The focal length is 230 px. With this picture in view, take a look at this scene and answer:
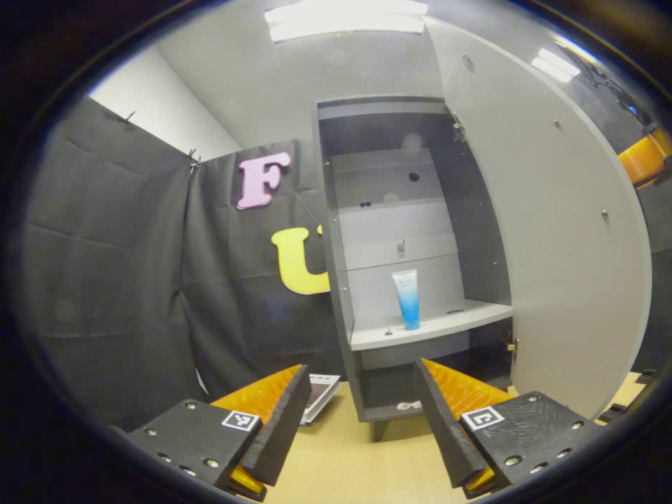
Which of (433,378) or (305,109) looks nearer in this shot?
(433,378)

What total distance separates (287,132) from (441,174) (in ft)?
7.762

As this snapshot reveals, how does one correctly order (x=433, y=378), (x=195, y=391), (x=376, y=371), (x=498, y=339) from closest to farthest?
(x=433, y=378), (x=498, y=339), (x=376, y=371), (x=195, y=391)

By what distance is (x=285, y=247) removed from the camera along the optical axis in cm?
94.9

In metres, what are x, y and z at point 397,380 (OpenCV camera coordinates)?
(0.153, 0.388, 0.496)

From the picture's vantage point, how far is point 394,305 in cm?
65.3

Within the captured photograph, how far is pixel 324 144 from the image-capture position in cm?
53.8

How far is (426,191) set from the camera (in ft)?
2.325

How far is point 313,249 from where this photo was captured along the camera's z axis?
3.090 ft

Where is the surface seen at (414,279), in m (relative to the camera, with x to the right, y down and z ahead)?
(0.155, 0.062, 0.428)

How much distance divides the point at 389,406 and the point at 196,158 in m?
1.682

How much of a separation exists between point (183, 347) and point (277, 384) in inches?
39.26

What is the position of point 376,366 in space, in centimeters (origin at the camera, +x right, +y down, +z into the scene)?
(11.6, 39.7, 60.0)

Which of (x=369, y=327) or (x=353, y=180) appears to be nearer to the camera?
(x=369, y=327)

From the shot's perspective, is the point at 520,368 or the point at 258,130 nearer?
the point at 520,368

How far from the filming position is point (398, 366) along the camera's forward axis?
59.1 cm

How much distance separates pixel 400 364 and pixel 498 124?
75.4cm

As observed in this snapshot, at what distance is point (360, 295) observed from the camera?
0.673 m

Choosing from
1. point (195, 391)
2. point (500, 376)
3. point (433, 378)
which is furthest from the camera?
point (195, 391)

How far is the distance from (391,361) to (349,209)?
562 millimetres

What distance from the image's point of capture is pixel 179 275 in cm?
91.1

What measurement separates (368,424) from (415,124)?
100.2 centimetres

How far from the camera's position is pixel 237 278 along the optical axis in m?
0.935
